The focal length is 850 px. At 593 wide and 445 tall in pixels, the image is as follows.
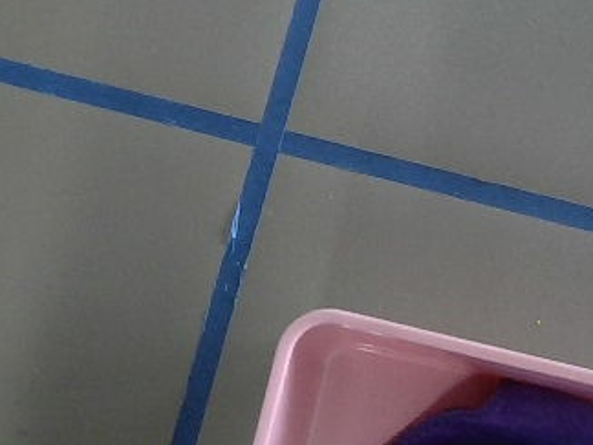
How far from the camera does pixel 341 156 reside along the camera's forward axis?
0.360 metres

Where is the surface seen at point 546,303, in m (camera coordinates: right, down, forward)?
(0.104, 0.034, 0.345)

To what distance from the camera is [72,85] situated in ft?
1.224

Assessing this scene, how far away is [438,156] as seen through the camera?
1.168ft

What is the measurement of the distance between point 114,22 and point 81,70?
0.025 m

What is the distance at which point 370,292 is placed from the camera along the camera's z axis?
351 mm

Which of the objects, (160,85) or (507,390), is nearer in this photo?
(507,390)

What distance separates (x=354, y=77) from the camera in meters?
0.364

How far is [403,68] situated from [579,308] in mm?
127

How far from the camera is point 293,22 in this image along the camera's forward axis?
369 mm

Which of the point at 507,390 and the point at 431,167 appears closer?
the point at 507,390

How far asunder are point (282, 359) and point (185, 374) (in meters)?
0.115

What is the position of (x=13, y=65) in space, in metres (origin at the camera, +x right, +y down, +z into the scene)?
(-0.118, -0.066, 0.376)

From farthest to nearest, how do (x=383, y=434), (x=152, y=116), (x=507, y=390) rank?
(x=152, y=116), (x=383, y=434), (x=507, y=390)

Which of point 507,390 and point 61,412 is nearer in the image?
point 507,390

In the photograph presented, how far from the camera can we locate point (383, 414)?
34.3 centimetres

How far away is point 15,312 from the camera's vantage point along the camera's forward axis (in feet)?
1.190

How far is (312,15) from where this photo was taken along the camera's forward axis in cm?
36.9

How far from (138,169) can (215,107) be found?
4.1cm

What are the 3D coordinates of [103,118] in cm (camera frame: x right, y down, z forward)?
(-8.0, -4.4, 37.0)

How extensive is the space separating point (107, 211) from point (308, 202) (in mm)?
83

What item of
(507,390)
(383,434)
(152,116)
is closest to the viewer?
(507,390)

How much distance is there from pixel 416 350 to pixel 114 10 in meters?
0.194
